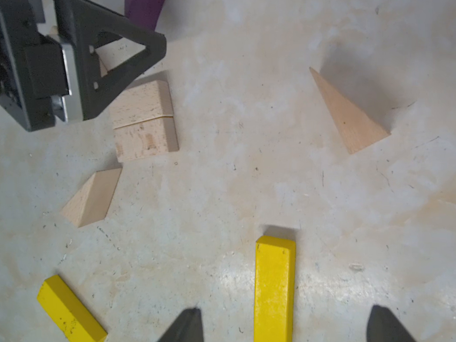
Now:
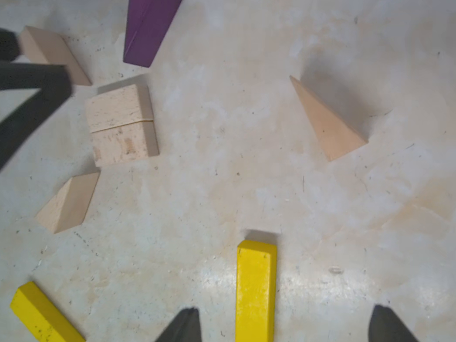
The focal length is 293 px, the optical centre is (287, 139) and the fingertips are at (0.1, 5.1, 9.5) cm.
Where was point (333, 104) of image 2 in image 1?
[354, 96]
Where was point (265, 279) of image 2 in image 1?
[284, 275]
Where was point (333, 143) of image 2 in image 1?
[355, 136]
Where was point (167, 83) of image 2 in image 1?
[187, 79]
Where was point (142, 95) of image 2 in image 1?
[163, 91]
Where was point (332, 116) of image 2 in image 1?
[354, 108]
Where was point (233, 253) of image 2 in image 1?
[252, 248]
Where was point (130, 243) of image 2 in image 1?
[150, 238]
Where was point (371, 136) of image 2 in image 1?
[394, 129]
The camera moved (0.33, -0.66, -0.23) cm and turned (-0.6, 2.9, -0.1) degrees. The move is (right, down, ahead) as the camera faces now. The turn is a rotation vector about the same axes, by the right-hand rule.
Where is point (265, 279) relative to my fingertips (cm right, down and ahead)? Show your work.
Match in image 1: (284, 275)
Lens distortion: small
Corrected for the turn = (284, 275) rotated by (0.6, -2.9, 0.1) degrees = (269, 272)
Disparity in y = 272 − 279 = -7 px, too small to triangulate
Depth ≈ 22.5 cm
Right of the camera ≈ -1.7 cm
Down from the camera ≈ 10.0 cm
From the fingertips = (right, down, depth) − fingertips = (-1.7, 10.0, 22.5) − (0.1, 5.1, 9.5) = (-1.8, 4.9, 13.0) cm
Between the fingers? no
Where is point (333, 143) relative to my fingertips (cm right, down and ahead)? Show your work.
Match in image 1: (355, 136)
Lens distortion: small
Corrected for the turn = (355, 136) rotated by (0.6, -2.9, 0.1) degrees = (340, 133)
Disparity in y = 133 − 143 = -10 px
Pixels from centre = 133 − 139 = -6 px
Depth = (focal length × move down − pixels from centre × move ahead) ÷ disparity = (293 × (-0.66) − (-6) × (-0.23)) ÷ (-10) = (-193.38 − 1.38) ÷ (-10) = -194.76 ÷ (-10) = 19.5 cm
Right of the camera = (x − centre x) × depth ÷ focal length = (333 − 287) × 19.5 ÷ 293 = 3.1 cm
Down from the camera = (y − centre y) × depth ÷ focal length = (143 − 139) × 19.5 ÷ 293 = 0.3 cm
From the fingertips = (right, down, depth) − fingertips = (3.1, 0.3, 19.5) − (0.1, 5.1, 9.5) = (3.0, -4.8, 10.0) cm
Between the fingers? no
